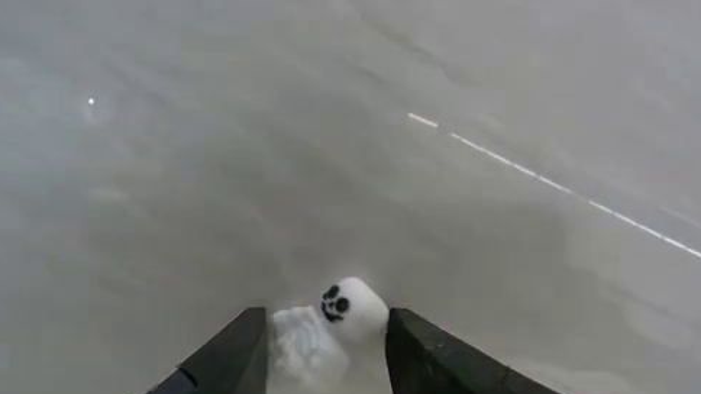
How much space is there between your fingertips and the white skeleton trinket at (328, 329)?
0.3 cm

